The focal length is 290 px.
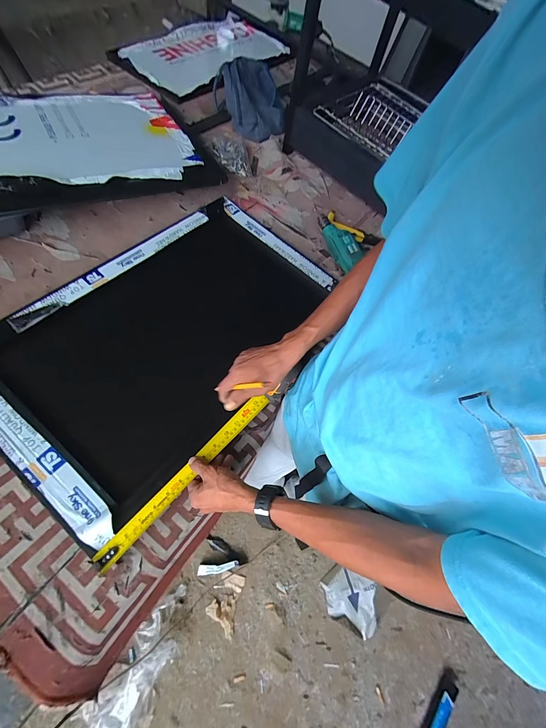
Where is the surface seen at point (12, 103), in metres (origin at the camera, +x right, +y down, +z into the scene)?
(-0.627, -0.627, 0.712)

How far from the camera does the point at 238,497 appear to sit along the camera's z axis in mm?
420

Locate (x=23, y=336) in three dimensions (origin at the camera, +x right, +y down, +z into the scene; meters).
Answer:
(-0.460, -0.051, 0.550)

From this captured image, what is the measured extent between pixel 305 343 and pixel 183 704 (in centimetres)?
120.5

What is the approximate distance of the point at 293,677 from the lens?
960 millimetres

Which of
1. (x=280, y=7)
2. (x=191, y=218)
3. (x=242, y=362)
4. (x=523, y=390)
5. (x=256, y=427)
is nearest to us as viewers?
(x=523, y=390)

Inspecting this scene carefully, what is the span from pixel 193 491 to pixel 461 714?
4.304 feet

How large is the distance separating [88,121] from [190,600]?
146.9cm

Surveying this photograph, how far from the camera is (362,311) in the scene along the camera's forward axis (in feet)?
1.135

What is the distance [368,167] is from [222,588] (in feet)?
4.852

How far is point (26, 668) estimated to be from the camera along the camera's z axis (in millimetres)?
379

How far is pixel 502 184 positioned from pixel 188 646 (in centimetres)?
135.1

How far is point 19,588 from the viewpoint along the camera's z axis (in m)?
0.414

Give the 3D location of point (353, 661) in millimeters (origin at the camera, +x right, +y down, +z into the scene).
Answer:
(273, 1005, 997)

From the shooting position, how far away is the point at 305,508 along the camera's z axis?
1.211 ft

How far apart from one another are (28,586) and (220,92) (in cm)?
134.6

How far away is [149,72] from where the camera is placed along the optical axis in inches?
38.24

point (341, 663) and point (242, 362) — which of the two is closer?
point (242, 362)

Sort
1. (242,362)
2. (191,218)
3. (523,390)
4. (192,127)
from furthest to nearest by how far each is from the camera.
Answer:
(192,127)
(191,218)
(242,362)
(523,390)

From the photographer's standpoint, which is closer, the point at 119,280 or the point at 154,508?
the point at 154,508

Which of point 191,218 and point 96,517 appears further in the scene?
point 191,218

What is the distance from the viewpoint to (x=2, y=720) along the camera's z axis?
36.3 centimetres

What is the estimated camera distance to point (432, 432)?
25.7 cm
